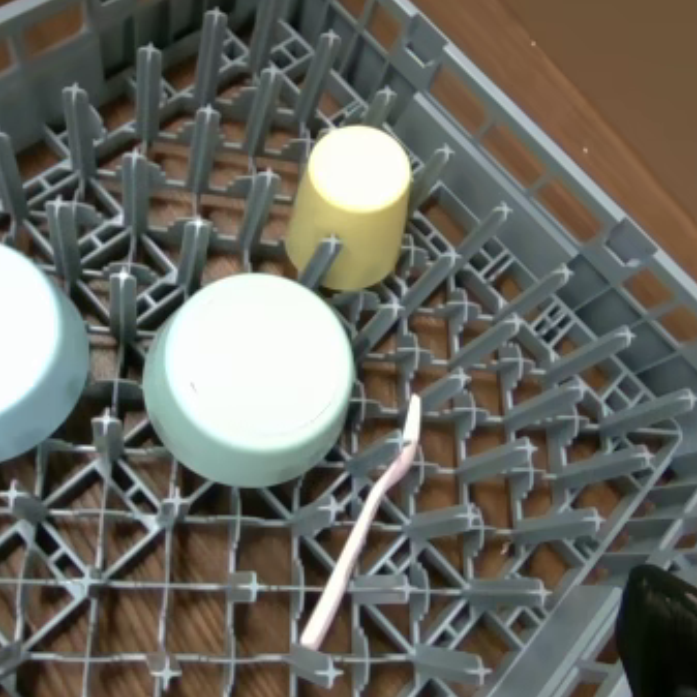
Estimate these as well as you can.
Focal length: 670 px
The width of the yellow cup is 6cm.
The physical length of the yellow cup comes to roughly 10cm.
For the yellow cup versus the grey dishwasher rack, the deeper object is the grey dishwasher rack.
The white utensil sits 38cm from the camera.
